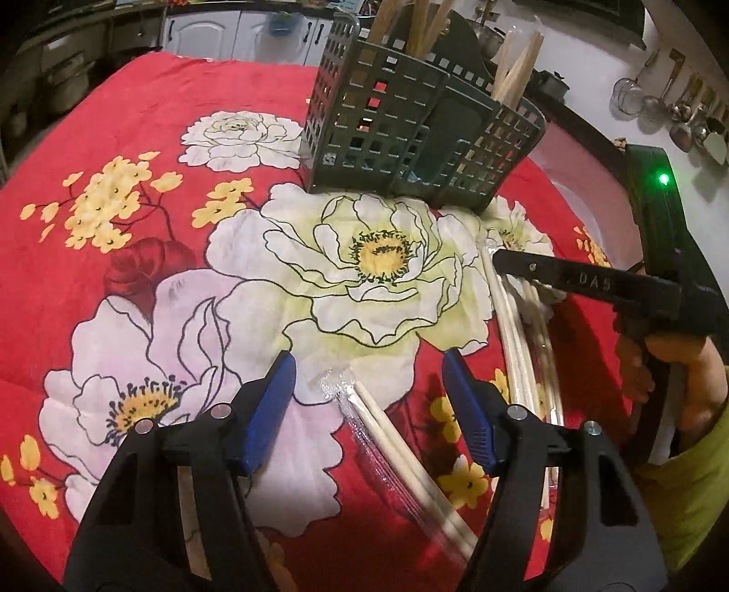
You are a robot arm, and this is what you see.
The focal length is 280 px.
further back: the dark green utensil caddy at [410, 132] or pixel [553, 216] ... Pixel [553, 216]
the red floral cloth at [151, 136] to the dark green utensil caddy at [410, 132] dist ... 216 mm
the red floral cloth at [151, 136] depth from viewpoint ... 162 mm
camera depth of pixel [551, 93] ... 754 mm
